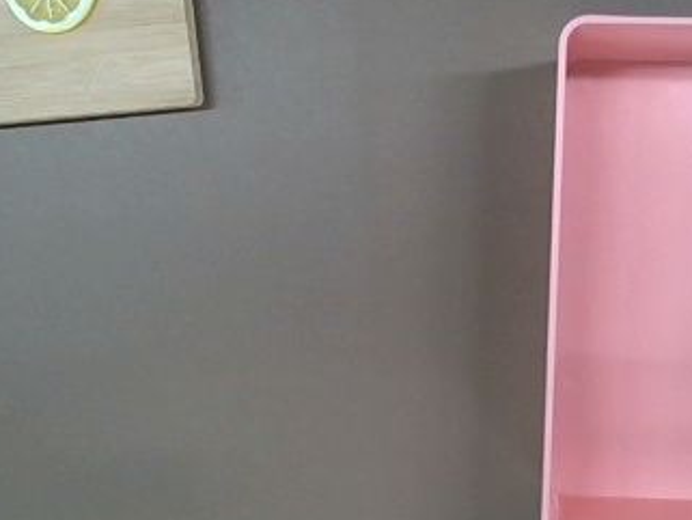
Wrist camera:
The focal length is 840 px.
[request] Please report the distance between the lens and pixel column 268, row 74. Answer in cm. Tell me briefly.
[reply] The distance from the camera to pixel column 268, row 74 is 57 centimeters.
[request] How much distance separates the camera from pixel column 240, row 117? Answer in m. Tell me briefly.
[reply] Looking through the camera, pixel column 240, row 117 is about 0.57 meters away.
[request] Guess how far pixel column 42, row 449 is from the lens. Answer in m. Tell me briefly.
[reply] Pixel column 42, row 449 has a depth from the camera of 0.63 meters.
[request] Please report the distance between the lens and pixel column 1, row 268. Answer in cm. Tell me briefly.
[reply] In this image, the depth of pixel column 1, row 268 is roughly 62 centimeters.
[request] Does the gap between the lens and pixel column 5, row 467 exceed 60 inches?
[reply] No.
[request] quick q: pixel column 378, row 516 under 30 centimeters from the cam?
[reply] No.
